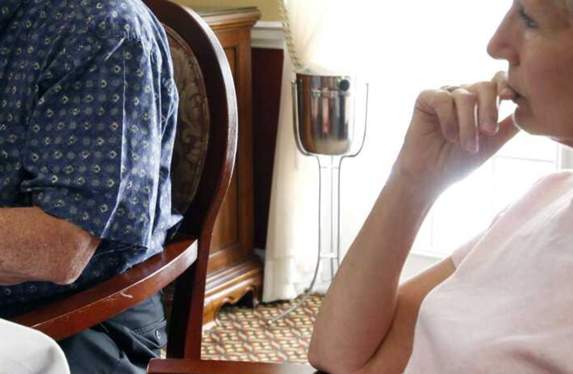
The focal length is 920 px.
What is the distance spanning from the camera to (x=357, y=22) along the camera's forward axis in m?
2.99

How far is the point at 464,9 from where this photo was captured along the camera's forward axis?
2.86 meters

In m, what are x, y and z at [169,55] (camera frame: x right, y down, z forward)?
(-0.19, -0.22, 1.51)

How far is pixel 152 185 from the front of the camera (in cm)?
140

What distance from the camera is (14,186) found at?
1.44 meters

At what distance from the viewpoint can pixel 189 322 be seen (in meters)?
1.54

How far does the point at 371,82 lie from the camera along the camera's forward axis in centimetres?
305

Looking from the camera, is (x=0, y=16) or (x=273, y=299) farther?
(x=273, y=299)

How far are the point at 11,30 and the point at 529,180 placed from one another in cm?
208

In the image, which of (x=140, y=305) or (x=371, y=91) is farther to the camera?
(x=371, y=91)

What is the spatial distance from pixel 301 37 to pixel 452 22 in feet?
1.66

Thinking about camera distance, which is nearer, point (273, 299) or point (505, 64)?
point (505, 64)

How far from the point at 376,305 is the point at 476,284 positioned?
0.57ft

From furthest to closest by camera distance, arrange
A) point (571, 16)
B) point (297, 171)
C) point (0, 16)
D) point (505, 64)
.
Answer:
1. point (297, 171)
2. point (505, 64)
3. point (0, 16)
4. point (571, 16)

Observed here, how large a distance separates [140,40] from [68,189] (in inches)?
10.3

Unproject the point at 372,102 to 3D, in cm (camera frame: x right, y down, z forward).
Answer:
(29, -29, 312)

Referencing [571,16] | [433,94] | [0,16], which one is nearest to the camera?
[571,16]

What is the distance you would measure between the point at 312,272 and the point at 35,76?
6.86 ft

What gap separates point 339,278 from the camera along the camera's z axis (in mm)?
1166

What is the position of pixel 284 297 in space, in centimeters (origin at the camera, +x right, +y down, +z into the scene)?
(-1, 39, 333)

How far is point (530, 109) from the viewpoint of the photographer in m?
0.92

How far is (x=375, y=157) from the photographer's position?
319 cm

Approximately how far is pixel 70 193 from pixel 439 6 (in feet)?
6.08
